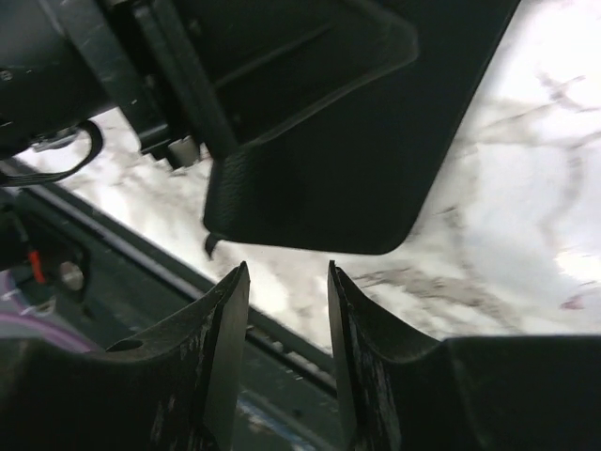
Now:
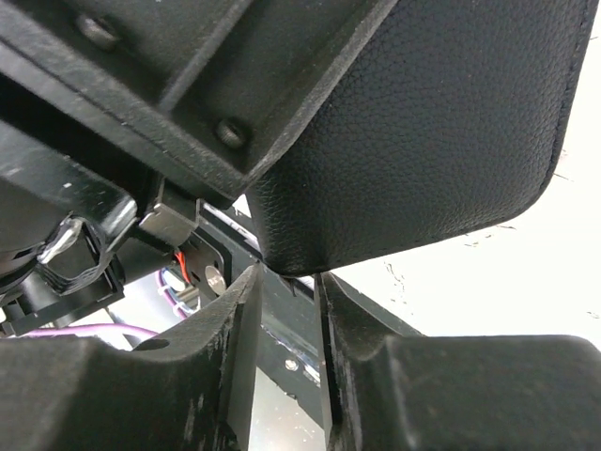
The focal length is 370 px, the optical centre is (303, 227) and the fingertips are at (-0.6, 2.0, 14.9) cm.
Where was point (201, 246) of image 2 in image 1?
[59, 243]
